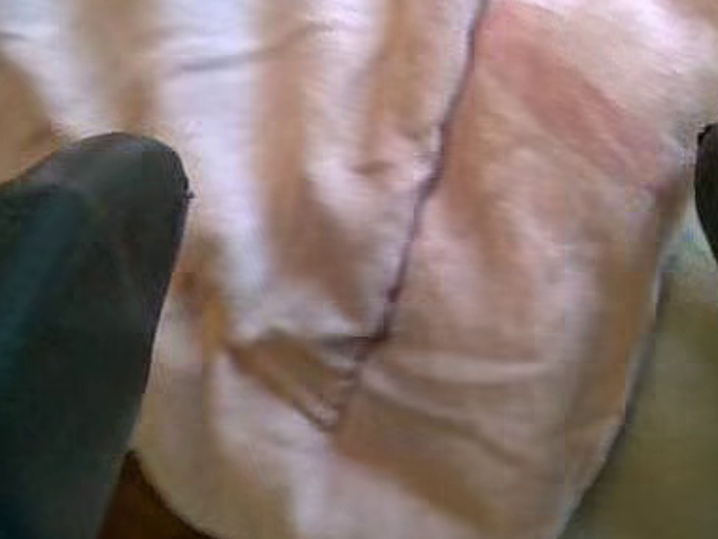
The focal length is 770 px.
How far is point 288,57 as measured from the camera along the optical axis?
11.6 centimetres

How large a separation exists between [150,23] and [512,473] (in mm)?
87

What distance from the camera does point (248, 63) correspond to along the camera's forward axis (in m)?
0.12

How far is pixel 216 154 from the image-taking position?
4.64 inches

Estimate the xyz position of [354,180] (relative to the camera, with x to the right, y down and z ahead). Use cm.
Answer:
(-0.1, -1.3, 11.0)

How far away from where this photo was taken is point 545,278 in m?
0.10

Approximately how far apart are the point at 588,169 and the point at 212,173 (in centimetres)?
5.6

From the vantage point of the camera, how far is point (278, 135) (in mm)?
116

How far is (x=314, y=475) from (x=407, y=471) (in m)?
0.01

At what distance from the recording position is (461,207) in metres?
0.11

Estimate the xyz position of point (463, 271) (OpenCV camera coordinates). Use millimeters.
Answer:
(15, 0, 107)

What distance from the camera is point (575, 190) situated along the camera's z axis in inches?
4.05

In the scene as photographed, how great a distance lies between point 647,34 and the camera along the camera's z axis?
0.338 feet

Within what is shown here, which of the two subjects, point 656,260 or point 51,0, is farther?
point 51,0

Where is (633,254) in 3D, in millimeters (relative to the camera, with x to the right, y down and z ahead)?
(38, -2, 102)

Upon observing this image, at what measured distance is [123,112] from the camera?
0.398 ft

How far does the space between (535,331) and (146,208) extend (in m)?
0.05

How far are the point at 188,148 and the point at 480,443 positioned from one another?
0.06m

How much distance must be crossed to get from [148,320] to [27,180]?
0.02 metres
